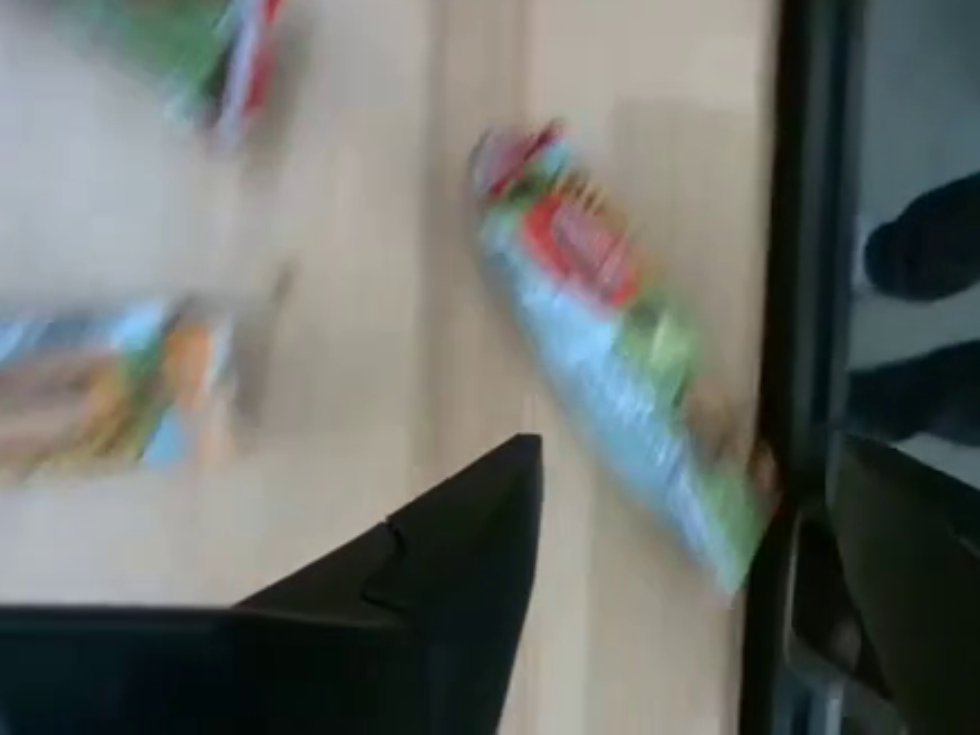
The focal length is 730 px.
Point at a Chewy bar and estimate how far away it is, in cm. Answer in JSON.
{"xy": [608, 330], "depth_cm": 17.5}
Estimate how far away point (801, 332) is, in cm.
21.1
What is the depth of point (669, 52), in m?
0.198
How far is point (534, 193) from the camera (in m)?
0.173
